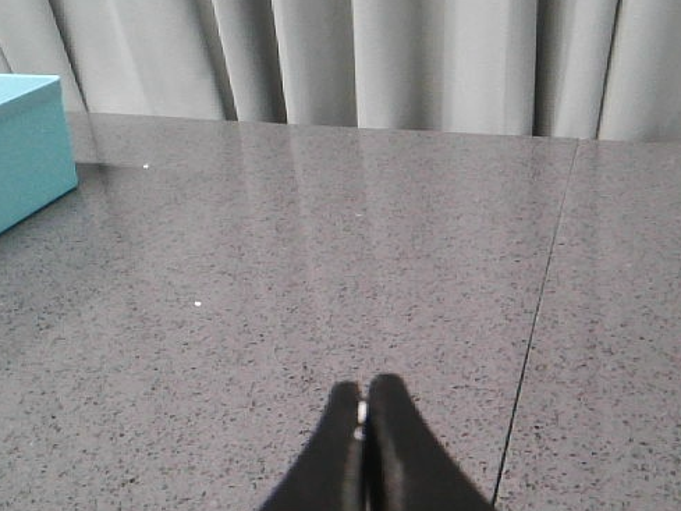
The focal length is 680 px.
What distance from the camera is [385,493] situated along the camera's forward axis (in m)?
0.082

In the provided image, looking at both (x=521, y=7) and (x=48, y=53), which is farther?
(x=48, y=53)

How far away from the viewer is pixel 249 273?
0.490 metres

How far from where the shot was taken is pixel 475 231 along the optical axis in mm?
514

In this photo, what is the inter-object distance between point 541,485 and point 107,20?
2.327ft

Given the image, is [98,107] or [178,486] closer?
[178,486]

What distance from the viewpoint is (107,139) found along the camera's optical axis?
763 mm

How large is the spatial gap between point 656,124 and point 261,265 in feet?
1.320

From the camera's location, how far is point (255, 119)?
2.619 ft

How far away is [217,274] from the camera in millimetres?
492

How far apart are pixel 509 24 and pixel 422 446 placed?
0.602 meters

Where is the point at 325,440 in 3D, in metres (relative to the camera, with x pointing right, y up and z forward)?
(-0.002, -0.024, 0.091)

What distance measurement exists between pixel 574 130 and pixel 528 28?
0.107m

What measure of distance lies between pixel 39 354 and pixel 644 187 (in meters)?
0.462

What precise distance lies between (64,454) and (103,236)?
0.802 ft

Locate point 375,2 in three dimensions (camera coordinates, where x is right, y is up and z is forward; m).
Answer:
(0.034, 0.248, 0.668)

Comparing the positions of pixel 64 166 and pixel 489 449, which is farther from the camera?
pixel 64 166

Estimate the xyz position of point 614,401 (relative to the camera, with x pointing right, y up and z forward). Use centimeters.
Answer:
(13.9, -7.4, 34.7)

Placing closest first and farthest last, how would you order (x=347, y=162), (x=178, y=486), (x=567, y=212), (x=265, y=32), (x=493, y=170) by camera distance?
(x=178, y=486) < (x=567, y=212) < (x=493, y=170) < (x=347, y=162) < (x=265, y=32)

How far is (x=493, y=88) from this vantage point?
663 millimetres

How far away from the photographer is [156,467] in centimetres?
33.9

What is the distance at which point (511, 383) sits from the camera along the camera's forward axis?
0.365 metres

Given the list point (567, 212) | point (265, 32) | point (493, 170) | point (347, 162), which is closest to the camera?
point (567, 212)
